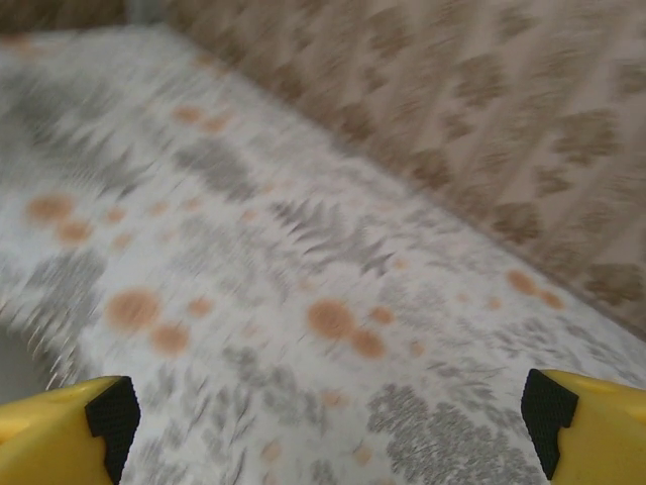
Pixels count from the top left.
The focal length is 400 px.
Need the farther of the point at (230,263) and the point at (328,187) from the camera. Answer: The point at (328,187).
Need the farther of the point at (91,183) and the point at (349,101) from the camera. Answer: The point at (349,101).
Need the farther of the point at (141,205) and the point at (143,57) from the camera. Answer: The point at (143,57).
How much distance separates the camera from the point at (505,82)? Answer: 47.9 cm.
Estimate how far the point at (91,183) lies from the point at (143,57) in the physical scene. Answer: 33.0 cm.
